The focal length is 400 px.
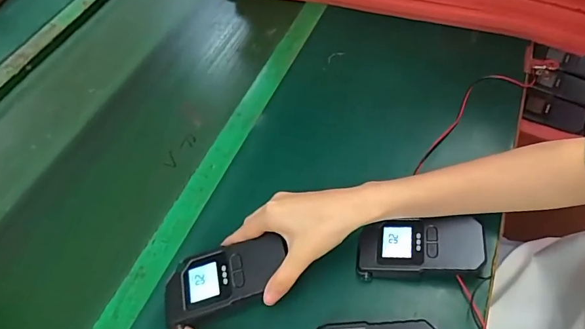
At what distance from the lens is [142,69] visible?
61.7 cm

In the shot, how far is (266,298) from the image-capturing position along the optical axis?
14.46 inches

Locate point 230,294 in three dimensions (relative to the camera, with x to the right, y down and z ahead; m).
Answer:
(-0.052, 0.115, 0.381)

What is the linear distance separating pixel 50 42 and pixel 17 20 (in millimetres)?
108

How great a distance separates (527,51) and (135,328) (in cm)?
55.5

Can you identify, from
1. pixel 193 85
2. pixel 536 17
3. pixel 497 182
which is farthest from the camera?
pixel 193 85

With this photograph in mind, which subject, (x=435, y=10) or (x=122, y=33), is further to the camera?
(x=122, y=33)

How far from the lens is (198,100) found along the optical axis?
58.9 centimetres

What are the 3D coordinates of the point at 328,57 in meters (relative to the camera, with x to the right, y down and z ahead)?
(0.052, -0.152, 0.561)

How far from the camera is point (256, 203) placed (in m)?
0.468

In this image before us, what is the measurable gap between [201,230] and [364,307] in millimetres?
191

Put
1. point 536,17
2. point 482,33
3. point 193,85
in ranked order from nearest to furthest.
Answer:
point 536,17 → point 482,33 → point 193,85

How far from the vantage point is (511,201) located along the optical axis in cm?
35.2

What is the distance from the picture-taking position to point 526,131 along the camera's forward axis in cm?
58.7

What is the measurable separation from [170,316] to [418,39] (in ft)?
1.506

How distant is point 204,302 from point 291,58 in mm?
331

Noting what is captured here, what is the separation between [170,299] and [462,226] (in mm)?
278

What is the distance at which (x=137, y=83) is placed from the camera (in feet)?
1.974

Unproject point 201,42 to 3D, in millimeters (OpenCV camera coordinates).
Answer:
(-137, -189, 643)

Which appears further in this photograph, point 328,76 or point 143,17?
point 143,17

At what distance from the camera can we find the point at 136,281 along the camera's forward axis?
0.442m

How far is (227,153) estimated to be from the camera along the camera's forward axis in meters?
0.504
